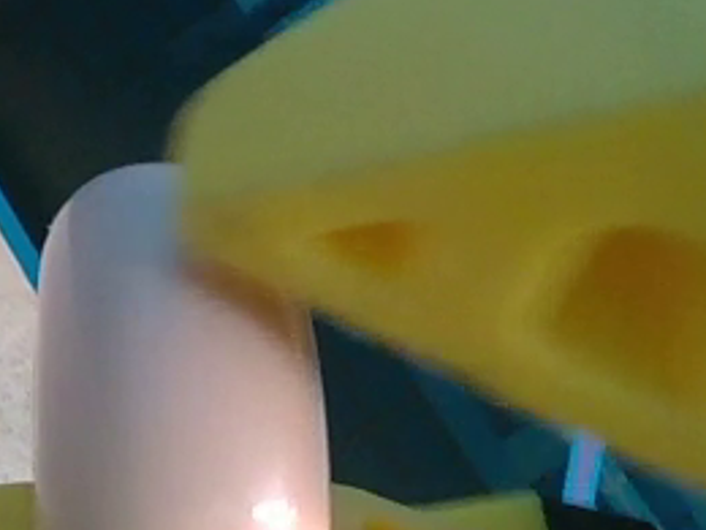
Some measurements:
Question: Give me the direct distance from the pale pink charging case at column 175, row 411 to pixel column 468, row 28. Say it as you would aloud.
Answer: Three centimetres

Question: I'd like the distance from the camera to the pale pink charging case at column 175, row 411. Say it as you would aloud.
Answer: Seven centimetres

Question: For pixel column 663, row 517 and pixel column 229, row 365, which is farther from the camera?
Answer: Pixel column 663, row 517

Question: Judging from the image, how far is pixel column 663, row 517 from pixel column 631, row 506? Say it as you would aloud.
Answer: Two centimetres

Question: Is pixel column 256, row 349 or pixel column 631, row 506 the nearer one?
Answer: Pixel column 256, row 349

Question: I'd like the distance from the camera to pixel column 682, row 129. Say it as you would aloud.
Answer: Five centimetres

